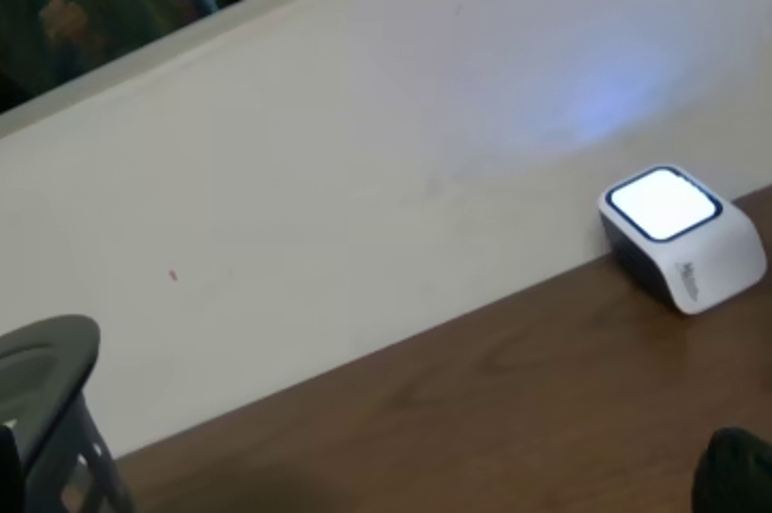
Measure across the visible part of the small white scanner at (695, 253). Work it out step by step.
Physical size ≈ 13.5 cm
Edges: (622, 180), (736, 294)
Apparent size = sqrt((736 - 622)^2 + (294 - 180)^2) = 161 px
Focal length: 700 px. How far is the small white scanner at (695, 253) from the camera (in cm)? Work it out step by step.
Depth = focal length * physical size / apparent size = 700 * 13.5 / 161 = 58.7 cm
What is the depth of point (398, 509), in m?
0.521
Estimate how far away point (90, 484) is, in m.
0.286
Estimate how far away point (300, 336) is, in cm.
71.9
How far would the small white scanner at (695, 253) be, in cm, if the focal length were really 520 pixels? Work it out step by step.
Depth = focal length * physical size / apparent size = 520 * 13.5 / 161 = 43.6 cm
